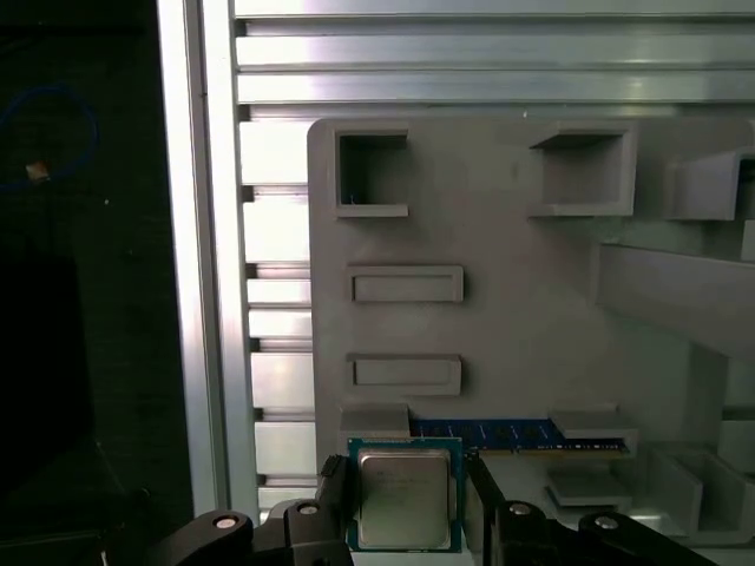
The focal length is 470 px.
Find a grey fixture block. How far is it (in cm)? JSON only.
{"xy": [373, 283], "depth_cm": 22.8}
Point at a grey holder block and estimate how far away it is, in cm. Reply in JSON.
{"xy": [591, 156], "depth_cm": 21.2}
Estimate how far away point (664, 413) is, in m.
0.25
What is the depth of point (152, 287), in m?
1.10
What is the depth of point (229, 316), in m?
0.25
